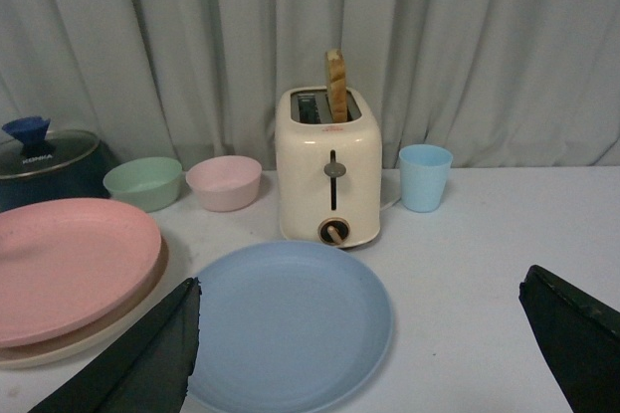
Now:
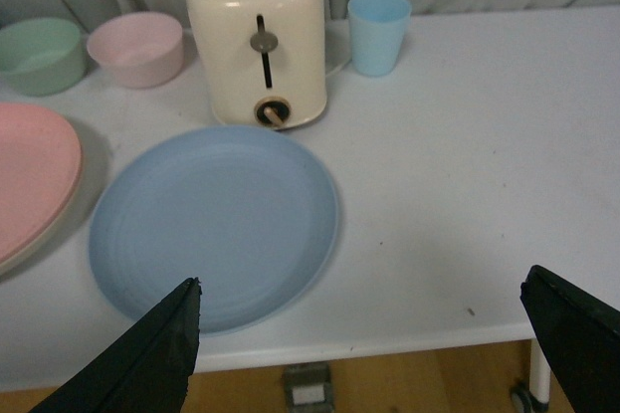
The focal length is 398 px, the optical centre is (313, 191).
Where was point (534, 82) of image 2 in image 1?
[571, 222]
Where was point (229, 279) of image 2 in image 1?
[287, 373]
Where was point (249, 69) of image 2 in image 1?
[318, 193]
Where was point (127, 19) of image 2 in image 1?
[219, 160]
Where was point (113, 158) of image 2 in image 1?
[192, 263]
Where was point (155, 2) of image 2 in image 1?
[242, 149]
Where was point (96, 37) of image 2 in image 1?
[193, 171]
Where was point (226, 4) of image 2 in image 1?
[305, 142]
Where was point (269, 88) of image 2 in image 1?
[333, 209]
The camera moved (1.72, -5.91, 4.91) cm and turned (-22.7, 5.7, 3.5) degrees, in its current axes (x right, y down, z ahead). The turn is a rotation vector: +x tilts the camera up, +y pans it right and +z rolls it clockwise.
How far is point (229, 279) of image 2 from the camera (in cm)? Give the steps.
Same point in image 1: (287, 373)
Lens distortion: small
With the camera's turn undone = (287, 373) rotated by (22.7, -5.7, -3.5) degrees = (256, 207)
Shift in y = 207 − 279 = -72 px
Pixels from centre = 207 − 191 = 16 px
Depth = (focal length × move down − pixels from centre × move ahead) ÷ shift = (398 × (-5.91) − 16 × 4.91) ÷ (-72) = (-2352.18 − 78.56) ÷ (-72) = -2430.74 ÷ (-72) = 33.8 cm
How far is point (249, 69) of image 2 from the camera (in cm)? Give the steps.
Same point in image 1: (318, 193)
Lens distortion: small
With the camera's turn undone = (318, 193) rotated by (22.7, -5.7, -3.5) degrees = (272, 27)
Shift in y = 27 − 69 = -42 px
Pixels from centre = 27 − 191 = -164 px
Depth = (focal length × move down − pixels from centre × move ahead) ÷ shift = (398 × (-5.91) − (-164) × 4.91) ÷ (-42) = (-2352.18 − (-805.24)) ÷ (-42) = -1546.94 ÷ (-42) = 36.8 cm
